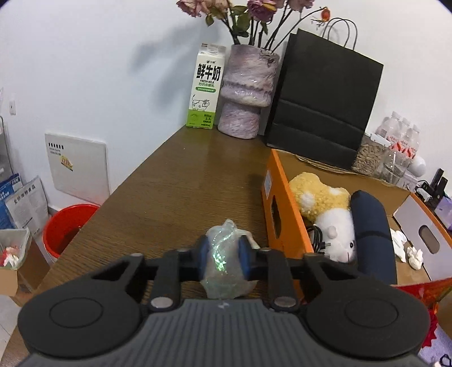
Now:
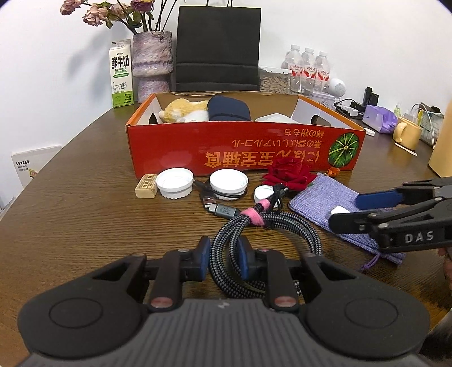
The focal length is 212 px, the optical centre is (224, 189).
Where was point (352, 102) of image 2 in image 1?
[425, 183]
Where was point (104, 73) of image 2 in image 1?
[180, 77]
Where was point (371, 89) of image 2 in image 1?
[442, 171]
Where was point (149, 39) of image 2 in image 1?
[255, 57]
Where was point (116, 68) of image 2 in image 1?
[201, 79]
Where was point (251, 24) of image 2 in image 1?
[370, 80]
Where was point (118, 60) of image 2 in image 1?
[206, 69]
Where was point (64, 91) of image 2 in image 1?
[124, 83]
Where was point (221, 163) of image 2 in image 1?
hidden
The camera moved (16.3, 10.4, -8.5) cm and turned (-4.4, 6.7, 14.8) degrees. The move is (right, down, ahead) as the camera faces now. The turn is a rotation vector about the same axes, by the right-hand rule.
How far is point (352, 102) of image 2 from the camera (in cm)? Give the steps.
In image 1: (425, 183)
Lens distortion: too large to triangulate
Depth by eye ≈ 74.0 cm
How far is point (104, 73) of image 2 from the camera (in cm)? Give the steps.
In image 1: (180, 77)
Lens distortion: too large to triangulate
Depth by eye ≈ 61.5 cm
